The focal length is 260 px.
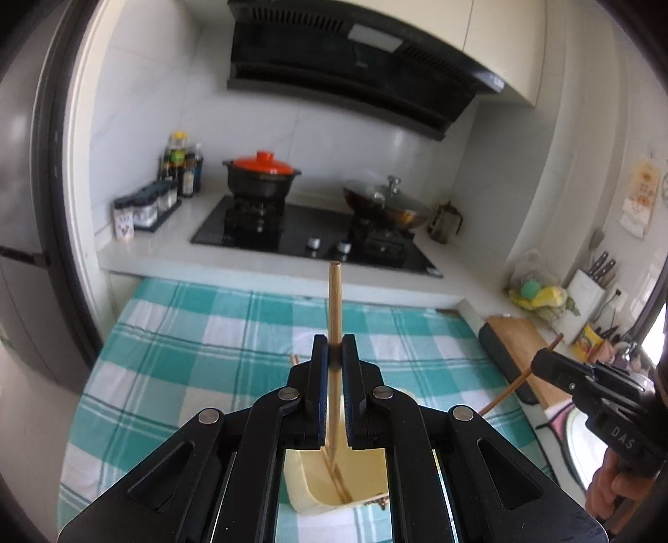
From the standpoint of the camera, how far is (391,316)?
2.045 feet

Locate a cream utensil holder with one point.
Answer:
(310,486)

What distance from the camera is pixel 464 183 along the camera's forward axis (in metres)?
1.019

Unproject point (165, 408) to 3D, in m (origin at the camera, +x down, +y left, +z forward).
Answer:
(0.196, 0.246, 0.288)

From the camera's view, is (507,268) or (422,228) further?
(422,228)

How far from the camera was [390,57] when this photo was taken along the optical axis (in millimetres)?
613

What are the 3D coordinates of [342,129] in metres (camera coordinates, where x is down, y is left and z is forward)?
(-0.592, -0.042, 0.918)

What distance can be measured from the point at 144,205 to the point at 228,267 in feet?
1.036

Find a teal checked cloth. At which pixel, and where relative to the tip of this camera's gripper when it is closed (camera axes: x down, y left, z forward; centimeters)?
(188,359), offset (10.8, 24.5, 24.6)

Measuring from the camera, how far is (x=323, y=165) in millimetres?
990

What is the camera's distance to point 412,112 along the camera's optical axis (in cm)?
81.1

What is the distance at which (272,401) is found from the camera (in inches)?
2.93

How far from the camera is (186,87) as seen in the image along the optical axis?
2.255ft

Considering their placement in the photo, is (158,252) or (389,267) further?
(389,267)

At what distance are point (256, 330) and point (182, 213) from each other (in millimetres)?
501

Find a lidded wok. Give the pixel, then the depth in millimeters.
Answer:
[385, 200], 719 millimeters

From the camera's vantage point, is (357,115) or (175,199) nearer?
(175,199)

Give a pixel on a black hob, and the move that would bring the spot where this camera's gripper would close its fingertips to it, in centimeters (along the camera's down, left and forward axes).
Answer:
(251, 234), offset (-15.3, 22.4, 55.7)

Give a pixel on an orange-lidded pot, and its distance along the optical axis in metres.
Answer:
(262,175), 0.649 metres

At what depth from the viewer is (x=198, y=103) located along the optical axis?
74.4 cm

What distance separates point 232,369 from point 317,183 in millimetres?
845

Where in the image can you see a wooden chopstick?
(335,300)

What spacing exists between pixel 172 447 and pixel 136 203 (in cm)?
69.2
